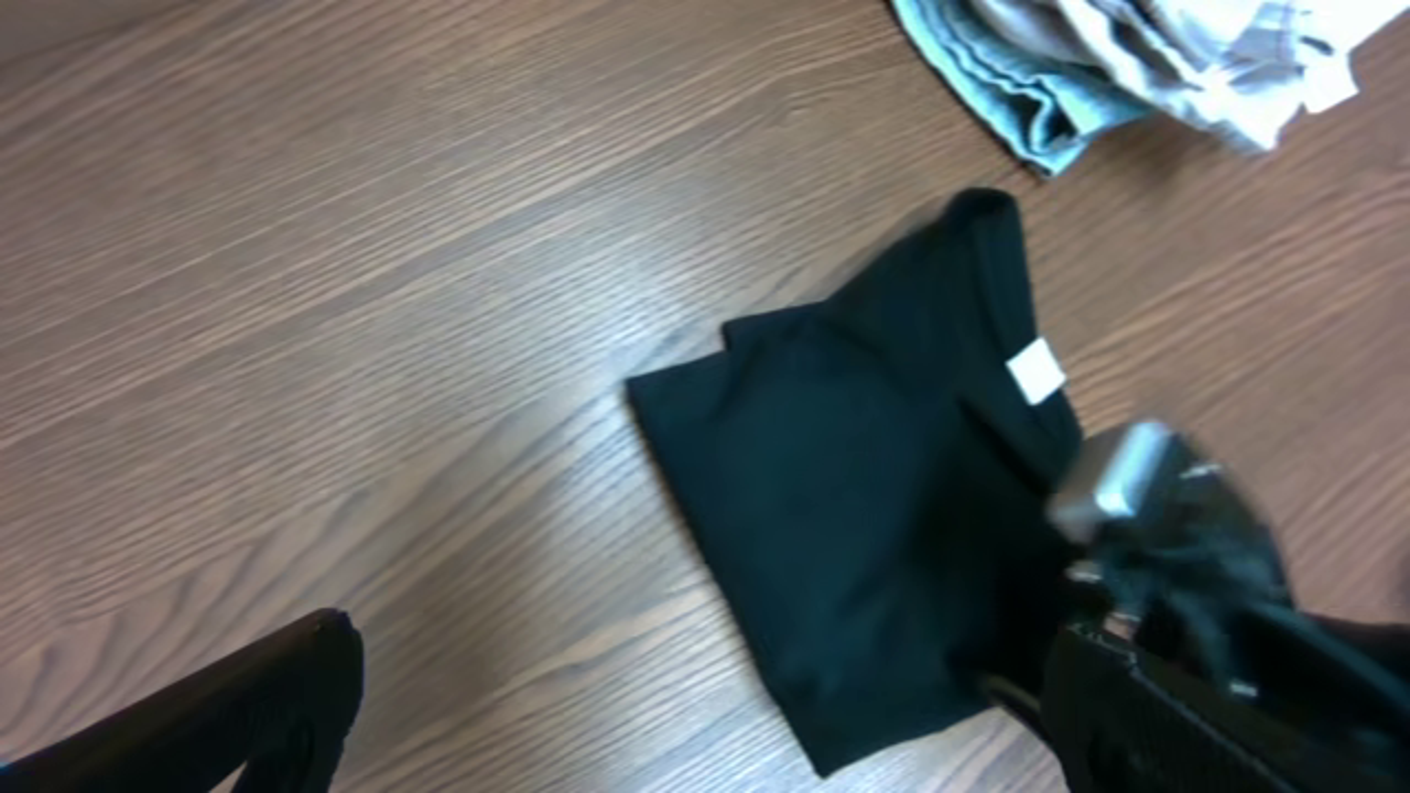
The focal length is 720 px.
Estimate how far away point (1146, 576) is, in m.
0.22
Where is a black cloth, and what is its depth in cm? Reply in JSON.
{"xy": [864, 461], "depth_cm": 35.3}
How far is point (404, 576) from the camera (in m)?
0.35
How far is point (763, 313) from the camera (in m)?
0.40
